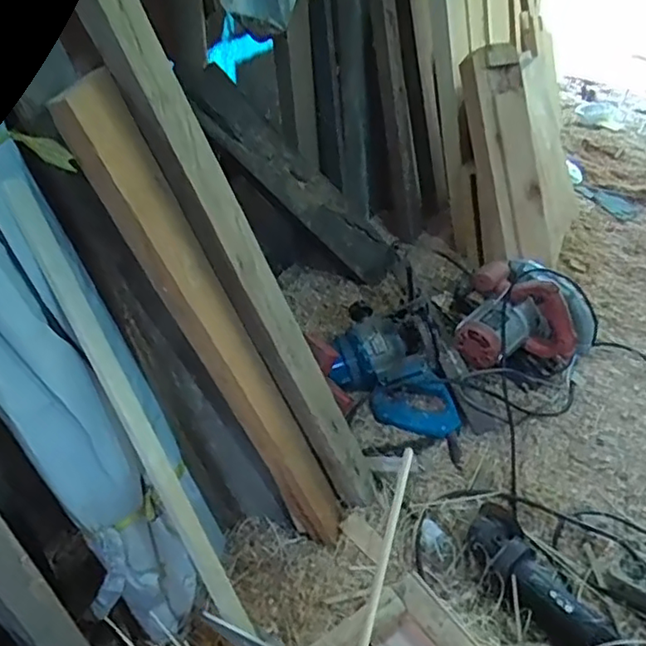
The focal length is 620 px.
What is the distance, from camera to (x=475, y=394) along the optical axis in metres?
1.08

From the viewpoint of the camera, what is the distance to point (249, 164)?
1240mm

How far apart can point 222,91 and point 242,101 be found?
42 mm

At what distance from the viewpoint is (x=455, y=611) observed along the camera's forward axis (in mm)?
762

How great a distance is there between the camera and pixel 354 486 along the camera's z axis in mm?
935

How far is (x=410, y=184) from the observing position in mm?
1569

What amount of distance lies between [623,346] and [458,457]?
1.702ft

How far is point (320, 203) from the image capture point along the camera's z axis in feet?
4.25

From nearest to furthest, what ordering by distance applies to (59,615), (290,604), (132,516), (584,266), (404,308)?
1. (59,615)
2. (132,516)
3. (290,604)
4. (404,308)
5. (584,266)

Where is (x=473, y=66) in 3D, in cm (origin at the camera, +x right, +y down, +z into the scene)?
(30.1, -51.2, 123.7)

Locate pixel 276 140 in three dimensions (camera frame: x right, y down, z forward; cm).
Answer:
(-9.3, -36.7, 124.6)

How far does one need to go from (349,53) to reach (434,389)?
0.75 metres

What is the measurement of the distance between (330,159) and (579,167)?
1.05 metres

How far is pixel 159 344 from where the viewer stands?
2.478 feet

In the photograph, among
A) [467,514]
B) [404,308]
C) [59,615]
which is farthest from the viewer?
[404,308]

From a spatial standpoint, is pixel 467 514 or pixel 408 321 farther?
pixel 408 321

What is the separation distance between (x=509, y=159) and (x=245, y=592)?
91.5cm

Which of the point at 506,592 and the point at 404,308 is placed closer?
the point at 506,592

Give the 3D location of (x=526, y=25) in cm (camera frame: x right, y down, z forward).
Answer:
(66.6, -97.3, 202.1)

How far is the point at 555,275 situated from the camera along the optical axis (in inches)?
44.82

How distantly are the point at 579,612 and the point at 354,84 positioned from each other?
110.0 centimetres

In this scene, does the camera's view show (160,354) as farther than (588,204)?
No

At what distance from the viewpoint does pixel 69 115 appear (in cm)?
57.0
